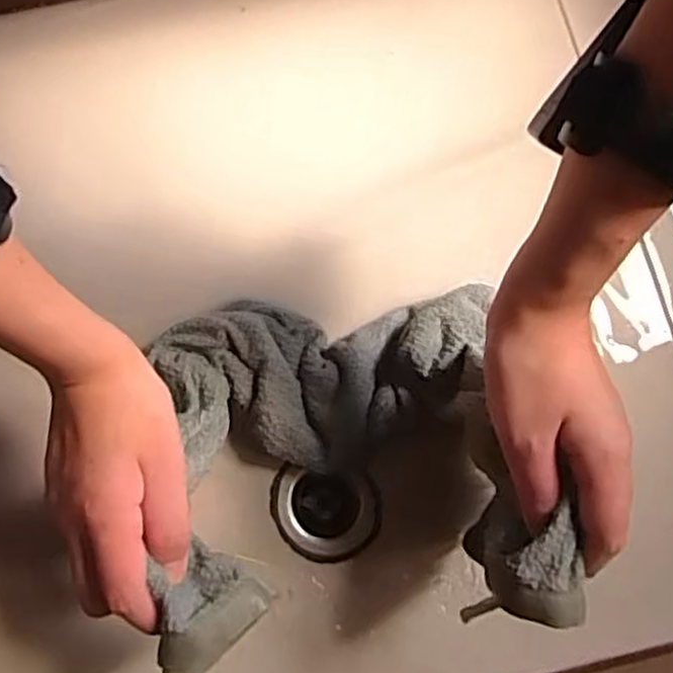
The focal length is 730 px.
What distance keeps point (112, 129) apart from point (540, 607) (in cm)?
37.2

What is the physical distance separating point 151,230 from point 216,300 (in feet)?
0.209

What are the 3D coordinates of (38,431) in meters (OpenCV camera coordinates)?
(-0.180, 0.057, 0.435)

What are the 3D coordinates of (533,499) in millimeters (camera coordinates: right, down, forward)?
(84, 69, 322)

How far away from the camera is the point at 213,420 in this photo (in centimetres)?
38.2

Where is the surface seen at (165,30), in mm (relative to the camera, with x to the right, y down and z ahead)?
(-116, -207, 482)

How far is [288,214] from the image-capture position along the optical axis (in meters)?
0.466

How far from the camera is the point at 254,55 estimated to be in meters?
0.485

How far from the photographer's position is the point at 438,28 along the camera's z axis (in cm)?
48.9

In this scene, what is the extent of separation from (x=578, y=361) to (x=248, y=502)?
0.211 metres

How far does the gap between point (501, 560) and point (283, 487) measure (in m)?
0.149

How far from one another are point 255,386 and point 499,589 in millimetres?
168

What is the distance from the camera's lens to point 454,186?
0.467 meters

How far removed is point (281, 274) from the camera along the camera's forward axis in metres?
0.455

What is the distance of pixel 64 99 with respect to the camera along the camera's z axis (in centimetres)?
46.2

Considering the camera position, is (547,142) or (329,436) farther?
(329,436)

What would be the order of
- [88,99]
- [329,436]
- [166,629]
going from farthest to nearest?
[88,99] → [329,436] → [166,629]

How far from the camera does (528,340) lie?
309 mm

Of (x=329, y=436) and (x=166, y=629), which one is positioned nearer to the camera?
(x=166, y=629)

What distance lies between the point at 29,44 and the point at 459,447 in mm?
377

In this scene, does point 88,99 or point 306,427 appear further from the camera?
point 88,99

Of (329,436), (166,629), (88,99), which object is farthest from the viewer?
(88,99)

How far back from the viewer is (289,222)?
465 mm
